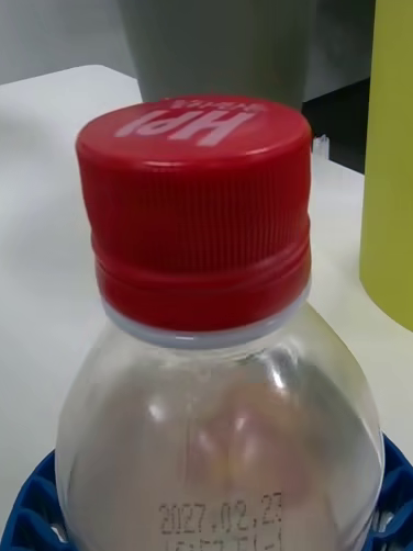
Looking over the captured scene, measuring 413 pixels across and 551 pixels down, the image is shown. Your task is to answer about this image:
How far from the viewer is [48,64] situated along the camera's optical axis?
1.777 m

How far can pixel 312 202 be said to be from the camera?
1.480ft

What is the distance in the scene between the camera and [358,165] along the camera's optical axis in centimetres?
208.2

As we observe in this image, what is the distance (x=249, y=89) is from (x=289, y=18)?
65 millimetres

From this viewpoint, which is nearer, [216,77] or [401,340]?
[401,340]

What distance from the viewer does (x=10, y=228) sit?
45.6 centimetres

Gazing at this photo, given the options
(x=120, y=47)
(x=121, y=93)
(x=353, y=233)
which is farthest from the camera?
(x=120, y=47)

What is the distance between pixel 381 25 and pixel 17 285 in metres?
0.333

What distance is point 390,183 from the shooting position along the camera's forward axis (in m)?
0.264

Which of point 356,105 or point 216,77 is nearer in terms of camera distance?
point 216,77

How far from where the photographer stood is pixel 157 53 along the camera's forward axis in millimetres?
385

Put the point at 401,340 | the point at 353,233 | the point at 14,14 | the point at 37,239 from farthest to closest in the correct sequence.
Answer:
1. the point at 14,14
2. the point at 37,239
3. the point at 353,233
4. the point at 401,340

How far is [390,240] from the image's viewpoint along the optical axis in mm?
287

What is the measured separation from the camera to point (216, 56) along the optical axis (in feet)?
1.209

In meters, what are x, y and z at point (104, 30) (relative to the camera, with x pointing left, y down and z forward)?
(0.433, -1.050, 1.862)

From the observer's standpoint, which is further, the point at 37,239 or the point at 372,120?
the point at 37,239

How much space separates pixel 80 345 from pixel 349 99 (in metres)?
3.072

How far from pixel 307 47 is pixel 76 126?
1.316 ft

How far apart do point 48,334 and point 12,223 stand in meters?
0.186

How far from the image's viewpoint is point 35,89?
85.0cm

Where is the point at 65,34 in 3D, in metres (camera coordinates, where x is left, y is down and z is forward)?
(0.571, -0.979, 1.771)

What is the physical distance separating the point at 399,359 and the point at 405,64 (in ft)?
0.603

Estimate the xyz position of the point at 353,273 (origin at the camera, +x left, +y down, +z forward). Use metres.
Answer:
(-0.124, -0.001, 0.360)
